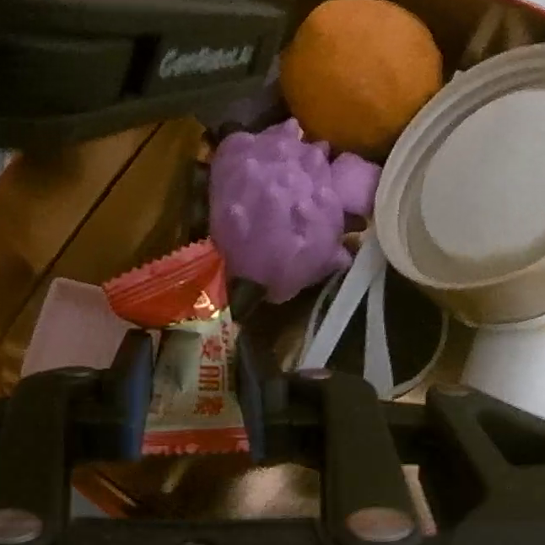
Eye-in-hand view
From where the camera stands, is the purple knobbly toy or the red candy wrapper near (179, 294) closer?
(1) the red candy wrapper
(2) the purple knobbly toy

(1) the red candy wrapper

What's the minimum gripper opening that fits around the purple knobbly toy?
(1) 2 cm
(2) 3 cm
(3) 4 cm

(3) 4 cm

